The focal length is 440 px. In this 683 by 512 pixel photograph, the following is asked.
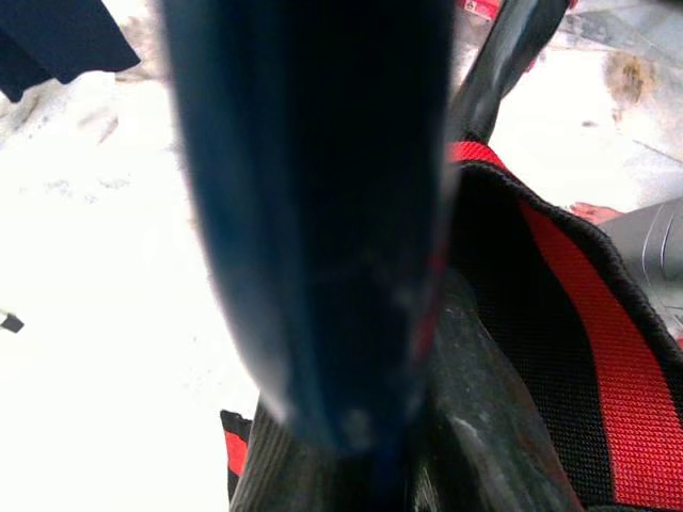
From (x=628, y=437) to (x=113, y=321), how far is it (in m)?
0.931

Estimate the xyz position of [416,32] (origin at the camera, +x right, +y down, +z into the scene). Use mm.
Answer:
(11, -33, 64)

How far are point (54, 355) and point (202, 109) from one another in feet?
3.135

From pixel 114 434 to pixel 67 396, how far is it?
0.398 ft

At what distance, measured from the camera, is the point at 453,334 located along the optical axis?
61 millimetres

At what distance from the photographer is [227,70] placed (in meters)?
0.065

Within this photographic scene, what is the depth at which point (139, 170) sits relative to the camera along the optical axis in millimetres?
982

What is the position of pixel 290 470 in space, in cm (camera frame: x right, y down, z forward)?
(-0.7, 2.8, 5.5)

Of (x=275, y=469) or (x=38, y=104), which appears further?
(x=38, y=104)

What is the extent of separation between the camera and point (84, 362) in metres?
0.822

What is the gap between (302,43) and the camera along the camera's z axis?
0.198ft

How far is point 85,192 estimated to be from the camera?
0.964 m

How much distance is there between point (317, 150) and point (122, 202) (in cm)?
102.2

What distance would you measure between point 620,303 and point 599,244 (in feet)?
0.040

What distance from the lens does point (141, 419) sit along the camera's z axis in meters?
0.780

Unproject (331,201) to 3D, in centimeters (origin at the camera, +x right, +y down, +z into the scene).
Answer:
(-0.2, -0.8, 6.3)

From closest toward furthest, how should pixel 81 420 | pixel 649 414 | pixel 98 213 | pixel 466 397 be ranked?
pixel 466 397 < pixel 649 414 < pixel 81 420 < pixel 98 213

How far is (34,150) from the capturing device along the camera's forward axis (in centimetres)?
101.1

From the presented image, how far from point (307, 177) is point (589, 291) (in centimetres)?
6.0

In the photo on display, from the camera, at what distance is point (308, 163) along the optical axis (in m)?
0.062

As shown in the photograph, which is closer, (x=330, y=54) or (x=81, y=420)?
(x=330, y=54)

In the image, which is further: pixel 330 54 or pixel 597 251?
pixel 597 251

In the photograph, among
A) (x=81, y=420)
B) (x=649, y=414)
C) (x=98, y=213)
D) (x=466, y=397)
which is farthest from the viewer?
(x=98, y=213)
